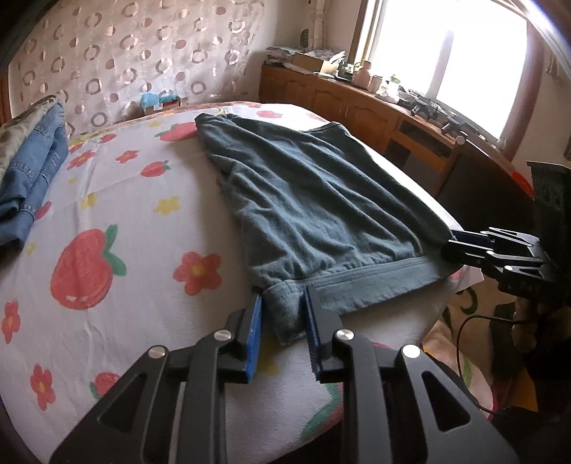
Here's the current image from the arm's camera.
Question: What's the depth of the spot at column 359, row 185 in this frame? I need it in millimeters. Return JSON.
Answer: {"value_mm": 219}

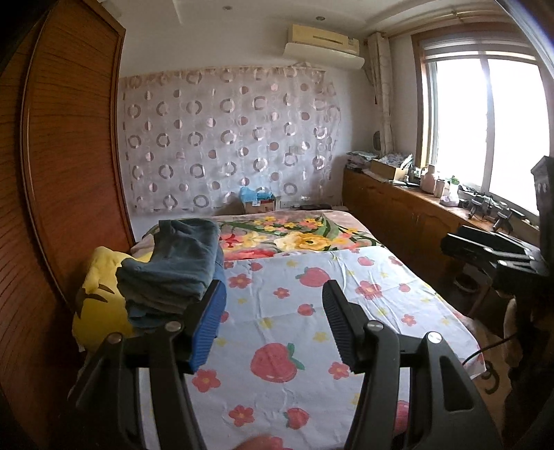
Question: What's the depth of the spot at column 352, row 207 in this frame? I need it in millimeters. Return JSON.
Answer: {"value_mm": 2249}

